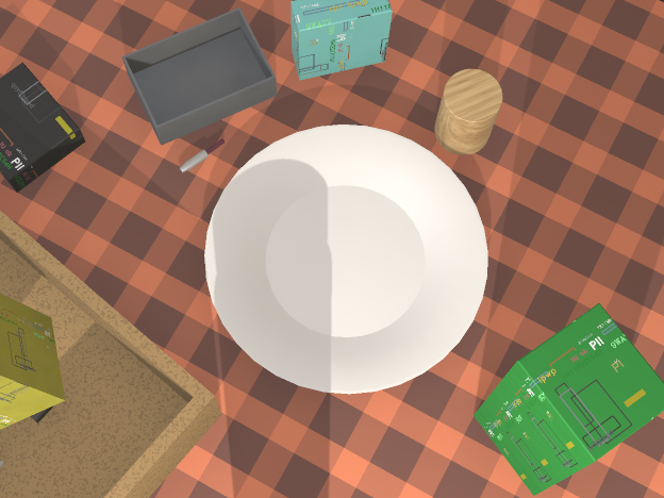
The cylinder at pixel (467,111) lies at roughly 86.8 centimetres from the camera.
The distance between the camera and the plug at pixel (199,156) comes out to 91.4 centimetres.
Pixel (534,336) lies at roughly 88.0 centimetres from the camera.
From where the picture was taken, the tray at pixel (200,76) is about 94.1 centimetres away.
The estimated depth of pixel (339,476) from the camera is 84.3 centimetres.
In this image, the depth of pixel (117,10) is roughly 96.3 centimetres.
